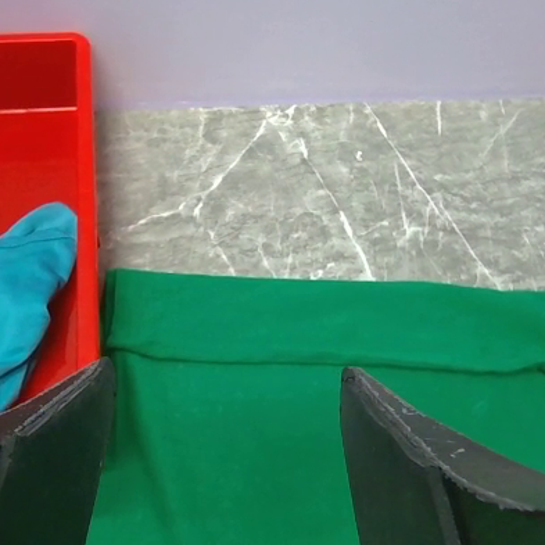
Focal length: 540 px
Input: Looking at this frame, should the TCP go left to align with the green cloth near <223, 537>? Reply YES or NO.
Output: YES
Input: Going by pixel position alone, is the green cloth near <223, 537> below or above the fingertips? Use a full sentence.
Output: The green cloth near <223, 537> appears below the fingertips in the photo.
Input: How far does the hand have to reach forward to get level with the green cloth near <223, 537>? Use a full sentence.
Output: Along the tool axis, the green cloth near <223, 537> sits beyond the tool tip by 33 millimeters.
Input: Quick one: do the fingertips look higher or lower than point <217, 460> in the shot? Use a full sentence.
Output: In the shot, the fingertips appear higher than point <217, 460>.
